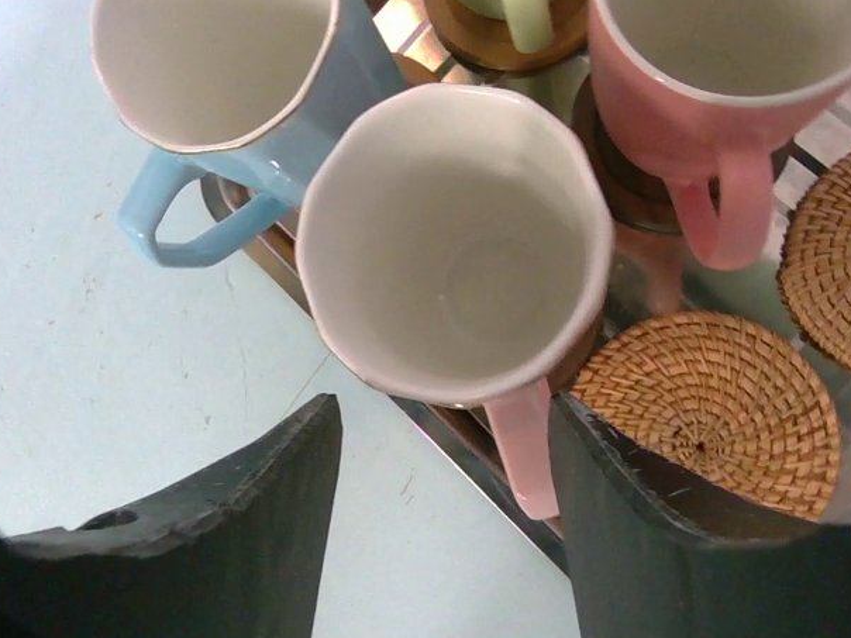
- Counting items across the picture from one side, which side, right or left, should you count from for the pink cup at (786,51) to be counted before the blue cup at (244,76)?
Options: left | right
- right
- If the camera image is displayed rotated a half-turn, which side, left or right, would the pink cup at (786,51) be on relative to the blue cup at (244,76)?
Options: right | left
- left
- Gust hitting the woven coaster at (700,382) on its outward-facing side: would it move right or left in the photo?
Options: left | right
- left
